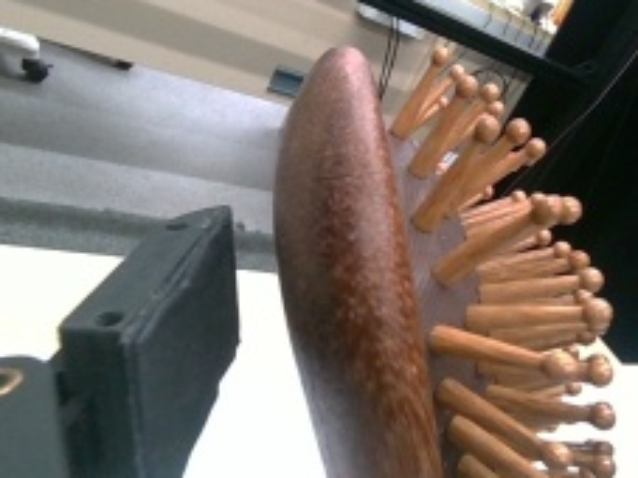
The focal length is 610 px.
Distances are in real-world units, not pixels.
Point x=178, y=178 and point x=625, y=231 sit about 4 feet from each other.
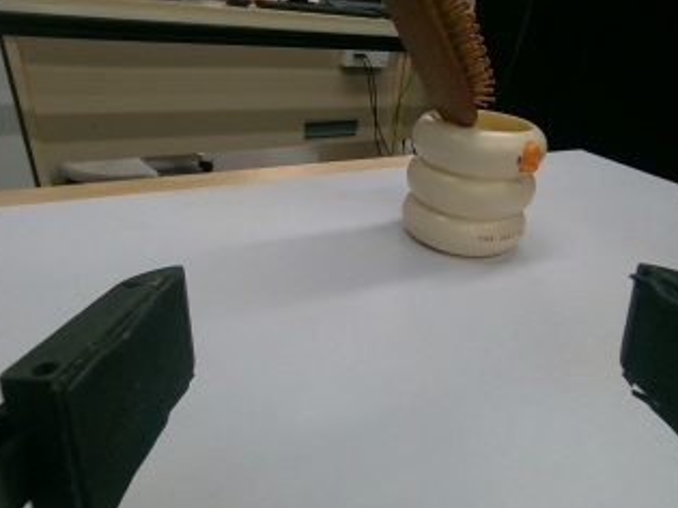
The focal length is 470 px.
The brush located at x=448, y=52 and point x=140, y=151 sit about 4 feet from each other.
